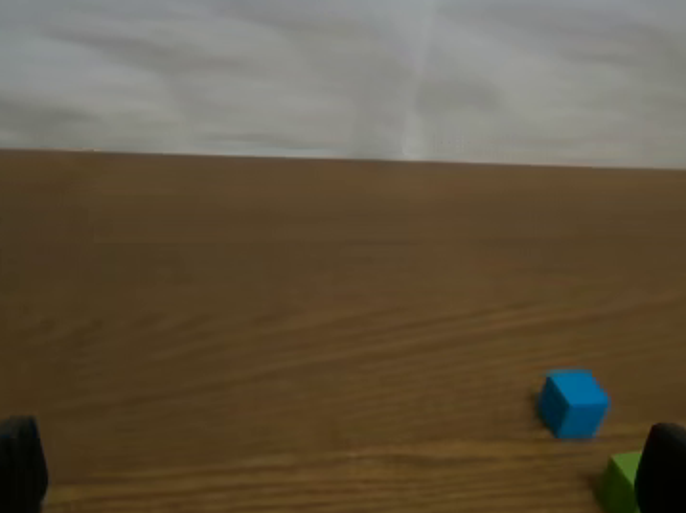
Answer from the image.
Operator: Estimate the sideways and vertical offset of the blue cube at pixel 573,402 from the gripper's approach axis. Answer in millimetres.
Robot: Right by 120 millimetres; down by 163 millimetres.
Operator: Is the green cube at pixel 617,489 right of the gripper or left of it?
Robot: Right.
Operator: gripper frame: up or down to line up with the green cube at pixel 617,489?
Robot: Down.
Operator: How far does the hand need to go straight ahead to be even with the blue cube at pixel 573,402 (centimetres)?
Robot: 20.2 centimetres.
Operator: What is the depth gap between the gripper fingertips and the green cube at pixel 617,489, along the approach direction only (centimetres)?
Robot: 15.5 centimetres.
